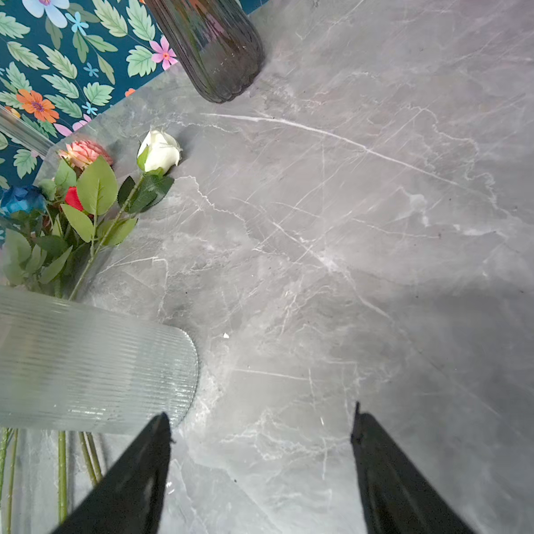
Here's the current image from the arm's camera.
Q: If the goal is to get the stem at pixel (9, 494) nearer the photo's vertical midline, should I tap its right or left side?
A: Left.
Q: If you cut the photo vertically between the white rose at pixel (163, 154) and the stem at pixel (9, 494), would the stem at pixel (9, 494) be on the right-hand piece?
A: No.
Q: Should someone behind the camera, looking the same way, grab the white rose at pixel (163, 154) with their left or right hand to avoid reaching across their body?
A: Left.
